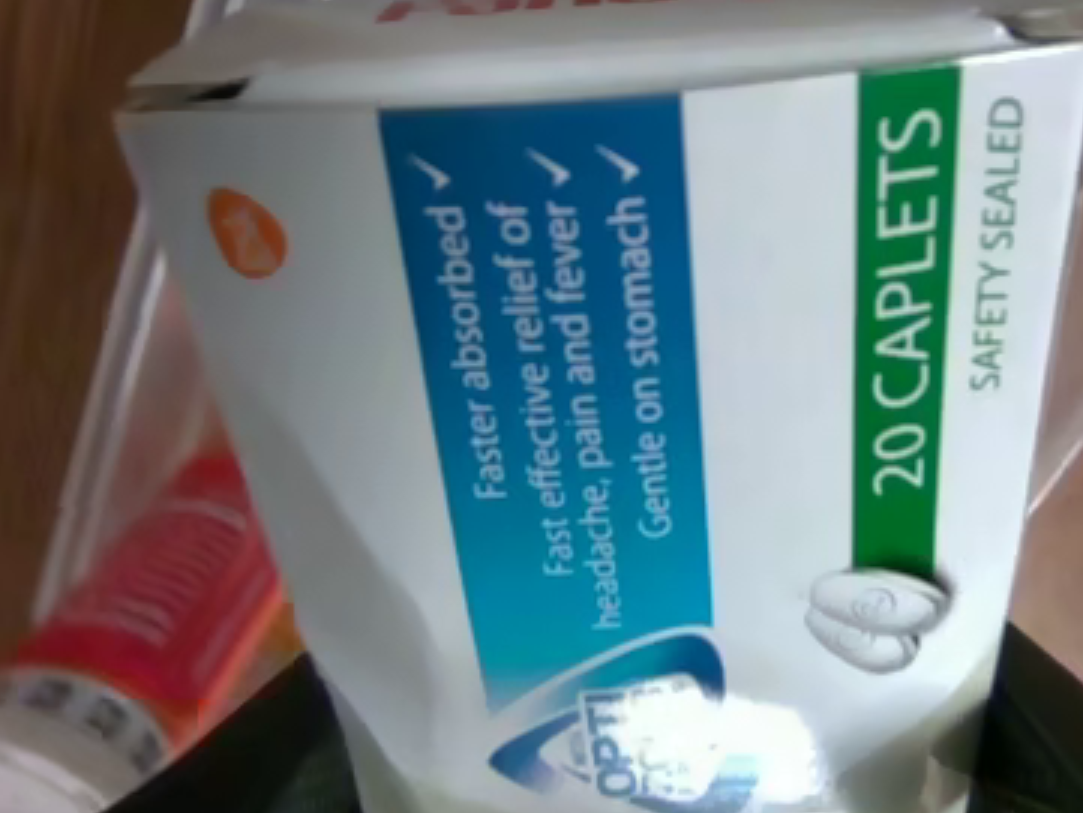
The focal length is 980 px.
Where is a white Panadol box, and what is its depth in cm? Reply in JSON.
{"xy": [613, 238], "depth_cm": 5.4}
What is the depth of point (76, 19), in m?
0.214
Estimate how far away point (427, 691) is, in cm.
6.7
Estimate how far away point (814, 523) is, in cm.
6.3
